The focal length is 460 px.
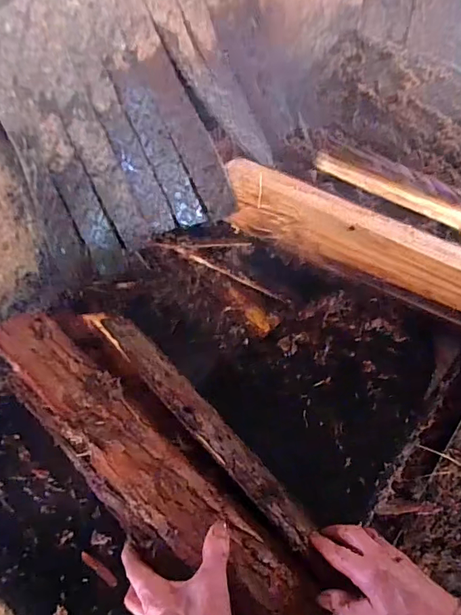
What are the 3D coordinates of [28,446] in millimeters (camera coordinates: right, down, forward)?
(-243, 173, 571)

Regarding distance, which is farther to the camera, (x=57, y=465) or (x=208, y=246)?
(x=208, y=246)

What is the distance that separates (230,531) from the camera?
433 millimetres

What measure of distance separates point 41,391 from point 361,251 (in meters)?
0.43

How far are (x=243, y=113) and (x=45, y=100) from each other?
0.28 meters

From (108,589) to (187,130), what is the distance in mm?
558

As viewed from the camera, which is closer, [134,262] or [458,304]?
[458,304]

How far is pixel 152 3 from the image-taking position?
0.60 m

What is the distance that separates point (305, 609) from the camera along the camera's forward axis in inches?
15.37

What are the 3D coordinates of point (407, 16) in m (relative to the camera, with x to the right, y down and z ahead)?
(0.687, -1.077, 1.890)

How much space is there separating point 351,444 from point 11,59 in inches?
20.85

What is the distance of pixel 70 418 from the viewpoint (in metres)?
0.50

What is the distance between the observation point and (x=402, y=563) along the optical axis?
369 millimetres

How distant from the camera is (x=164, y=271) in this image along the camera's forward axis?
27.34 inches

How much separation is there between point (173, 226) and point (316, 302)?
0.751ft

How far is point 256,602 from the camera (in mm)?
390

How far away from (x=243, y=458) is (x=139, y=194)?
0.37 meters

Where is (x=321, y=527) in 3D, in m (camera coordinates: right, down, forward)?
(0.096, 0.233, 0.447)

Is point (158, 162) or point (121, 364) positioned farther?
point (158, 162)

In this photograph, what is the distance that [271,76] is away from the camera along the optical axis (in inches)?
30.94

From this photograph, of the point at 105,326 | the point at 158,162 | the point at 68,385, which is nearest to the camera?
the point at 68,385

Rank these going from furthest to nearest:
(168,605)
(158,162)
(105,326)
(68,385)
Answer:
1. (158,162)
2. (105,326)
3. (68,385)
4. (168,605)

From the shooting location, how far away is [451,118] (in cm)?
85.8
